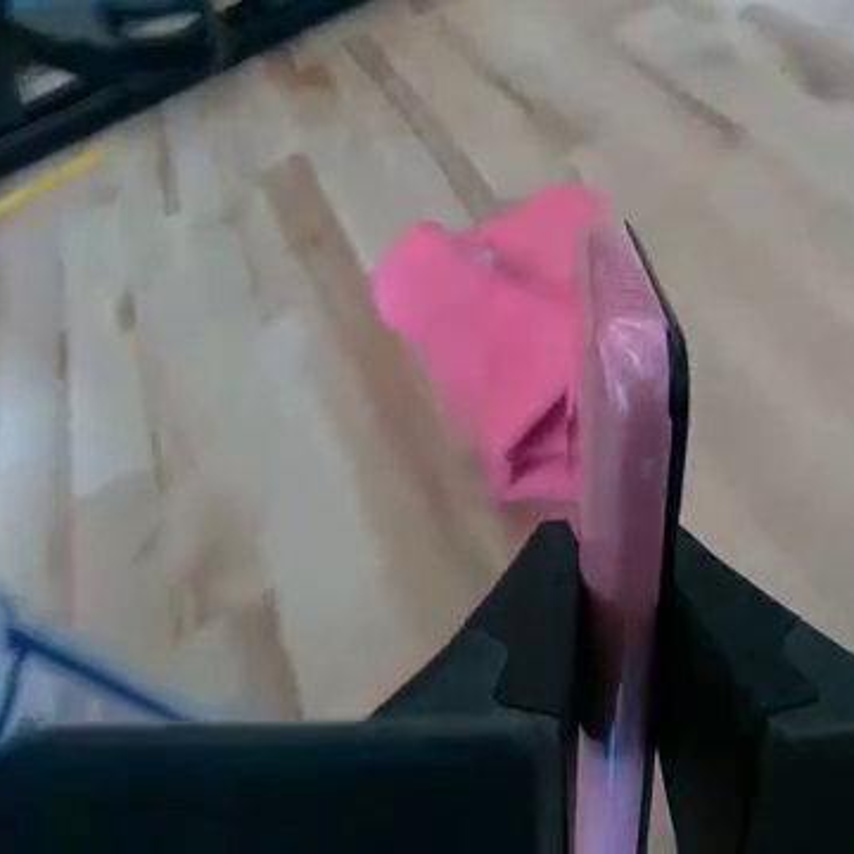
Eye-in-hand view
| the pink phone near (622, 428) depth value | 70 millimeters |
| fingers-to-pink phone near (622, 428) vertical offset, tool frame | up by 31 millimeters |
